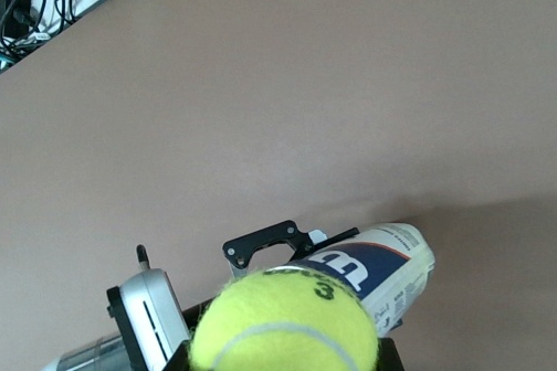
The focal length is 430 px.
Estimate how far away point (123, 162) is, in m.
0.60
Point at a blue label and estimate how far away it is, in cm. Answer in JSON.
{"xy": [363, 265], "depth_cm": 24.0}
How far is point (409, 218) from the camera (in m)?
0.40
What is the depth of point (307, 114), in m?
0.44
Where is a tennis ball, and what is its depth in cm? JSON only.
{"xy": [284, 342], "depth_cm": 12.0}
